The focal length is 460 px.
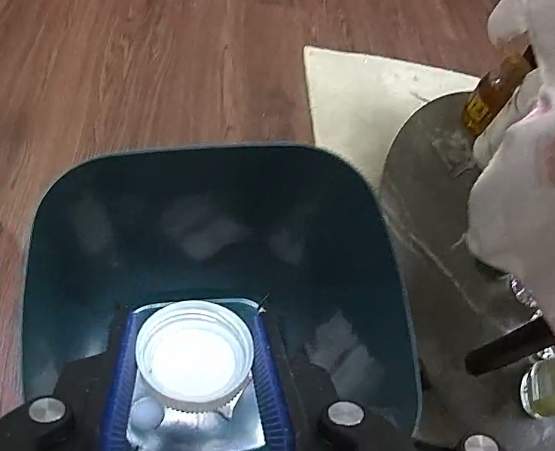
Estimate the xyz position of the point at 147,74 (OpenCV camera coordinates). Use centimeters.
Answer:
(-19.8, -23.8, 67.8)

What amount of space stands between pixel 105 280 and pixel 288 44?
53.6cm

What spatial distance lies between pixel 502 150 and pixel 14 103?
0.666 m

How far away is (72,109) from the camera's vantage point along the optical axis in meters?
0.625

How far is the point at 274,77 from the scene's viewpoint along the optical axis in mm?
719

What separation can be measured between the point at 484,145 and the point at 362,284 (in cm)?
30.5

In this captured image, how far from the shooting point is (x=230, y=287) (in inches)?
20.61

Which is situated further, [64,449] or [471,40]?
[471,40]

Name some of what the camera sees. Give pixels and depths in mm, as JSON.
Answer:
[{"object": "dark teal bin", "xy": [62, 236], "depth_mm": 294}, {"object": "small white round plastic lid", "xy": [196, 354], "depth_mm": 125}]

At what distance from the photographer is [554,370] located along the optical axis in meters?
0.397

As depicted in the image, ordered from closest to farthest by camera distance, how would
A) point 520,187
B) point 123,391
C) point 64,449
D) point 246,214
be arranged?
point 64,449 → point 123,391 → point 520,187 → point 246,214

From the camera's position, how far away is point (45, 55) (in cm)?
66.3

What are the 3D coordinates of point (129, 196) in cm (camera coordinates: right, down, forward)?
(-10.5, -2.0, 32.0)

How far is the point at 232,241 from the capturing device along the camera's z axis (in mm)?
428

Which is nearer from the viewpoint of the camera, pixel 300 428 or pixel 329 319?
pixel 300 428

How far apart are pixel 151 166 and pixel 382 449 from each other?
0.847 ft

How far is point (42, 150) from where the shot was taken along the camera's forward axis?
1.920 ft

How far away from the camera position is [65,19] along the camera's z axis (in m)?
0.707
